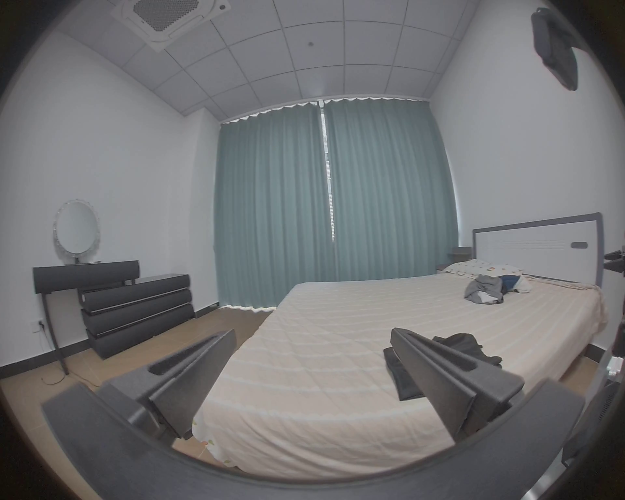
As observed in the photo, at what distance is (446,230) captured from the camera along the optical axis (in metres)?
1.807

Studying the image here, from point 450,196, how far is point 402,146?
903mm

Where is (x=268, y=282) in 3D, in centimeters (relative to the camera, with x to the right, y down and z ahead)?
(-55.4, 41.1, 211.1)

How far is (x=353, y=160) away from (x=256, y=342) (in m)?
2.139

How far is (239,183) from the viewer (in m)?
2.150

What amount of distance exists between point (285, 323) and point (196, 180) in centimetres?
215.0

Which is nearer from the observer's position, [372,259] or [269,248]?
[372,259]

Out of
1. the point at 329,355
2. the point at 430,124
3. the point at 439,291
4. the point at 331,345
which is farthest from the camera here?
the point at 430,124

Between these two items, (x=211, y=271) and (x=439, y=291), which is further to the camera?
(x=211, y=271)

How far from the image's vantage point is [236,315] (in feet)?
6.251

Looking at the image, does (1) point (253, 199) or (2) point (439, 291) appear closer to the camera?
(2) point (439, 291)

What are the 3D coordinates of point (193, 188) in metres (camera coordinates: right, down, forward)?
(-1.488, -0.778, 1.808)

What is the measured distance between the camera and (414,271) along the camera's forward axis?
1866mm

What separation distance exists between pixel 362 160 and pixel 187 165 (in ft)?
7.398

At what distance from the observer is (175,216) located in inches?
69.94

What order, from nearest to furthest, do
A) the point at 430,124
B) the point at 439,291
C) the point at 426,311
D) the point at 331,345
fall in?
the point at 331,345
the point at 426,311
the point at 439,291
the point at 430,124

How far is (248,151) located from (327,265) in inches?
76.09

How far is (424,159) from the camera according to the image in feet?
5.914

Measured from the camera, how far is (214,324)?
5.303ft

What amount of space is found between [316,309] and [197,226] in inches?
74.10

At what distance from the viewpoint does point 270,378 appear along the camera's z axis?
0.376 m

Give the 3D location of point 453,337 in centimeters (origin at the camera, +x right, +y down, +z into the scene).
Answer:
(47.5, 29.1, 42.0)

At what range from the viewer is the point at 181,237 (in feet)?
5.792
